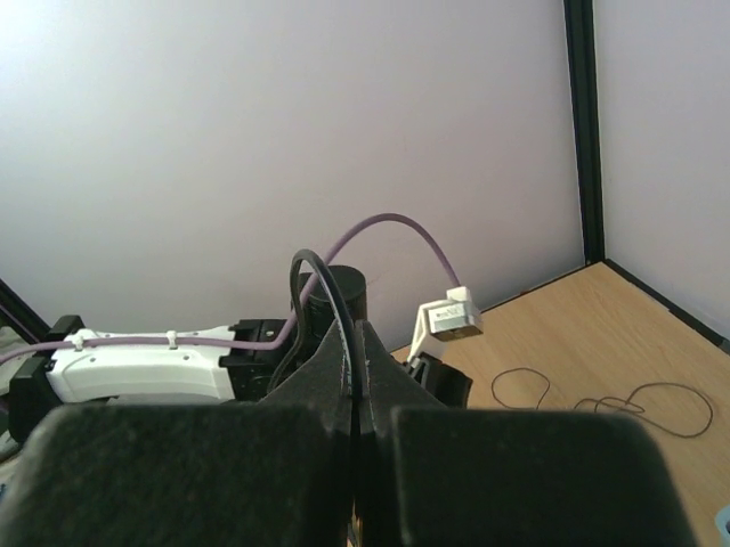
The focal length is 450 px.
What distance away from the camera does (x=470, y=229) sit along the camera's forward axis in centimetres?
85.9

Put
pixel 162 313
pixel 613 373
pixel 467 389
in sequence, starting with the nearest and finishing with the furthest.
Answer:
pixel 467 389, pixel 613 373, pixel 162 313

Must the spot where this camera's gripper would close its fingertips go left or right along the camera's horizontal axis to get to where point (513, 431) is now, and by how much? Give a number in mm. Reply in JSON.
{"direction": "right", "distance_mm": 16}

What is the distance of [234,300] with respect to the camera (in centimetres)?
83.6

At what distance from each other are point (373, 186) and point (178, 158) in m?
0.32

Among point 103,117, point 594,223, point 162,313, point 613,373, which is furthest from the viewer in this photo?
point 594,223

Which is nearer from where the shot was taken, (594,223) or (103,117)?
(103,117)

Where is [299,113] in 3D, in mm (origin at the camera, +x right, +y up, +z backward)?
(-105, 251, -687)

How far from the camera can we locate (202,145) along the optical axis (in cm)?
68.3

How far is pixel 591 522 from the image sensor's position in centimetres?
2.9

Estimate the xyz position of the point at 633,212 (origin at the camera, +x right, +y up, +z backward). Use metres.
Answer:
(0.471, 0.113, -0.786)

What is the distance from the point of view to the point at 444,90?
713 millimetres

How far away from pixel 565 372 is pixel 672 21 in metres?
0.52

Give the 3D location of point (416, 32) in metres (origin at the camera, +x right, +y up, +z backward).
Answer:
(0.073, 0.362, -0.659)

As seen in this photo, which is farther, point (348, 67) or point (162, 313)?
point (162, 313)

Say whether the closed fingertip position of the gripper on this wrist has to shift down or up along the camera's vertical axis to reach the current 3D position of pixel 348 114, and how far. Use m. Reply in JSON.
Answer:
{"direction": "up", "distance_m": 0.272}

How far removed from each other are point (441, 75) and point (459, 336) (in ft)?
1.52

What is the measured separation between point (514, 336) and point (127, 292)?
707mm

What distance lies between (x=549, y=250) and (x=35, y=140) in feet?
2.99

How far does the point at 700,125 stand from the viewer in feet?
1.89

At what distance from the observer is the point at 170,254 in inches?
30.11

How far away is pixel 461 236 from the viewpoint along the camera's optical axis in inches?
33.94

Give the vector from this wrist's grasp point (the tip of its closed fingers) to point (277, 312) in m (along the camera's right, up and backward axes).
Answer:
(-0.168, -0.053, -0.719)

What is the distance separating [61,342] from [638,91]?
80.3 cm

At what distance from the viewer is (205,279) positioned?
0.80 m

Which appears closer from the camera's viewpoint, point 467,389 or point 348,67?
point 467,389

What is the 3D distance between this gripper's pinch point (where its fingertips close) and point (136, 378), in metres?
0.36
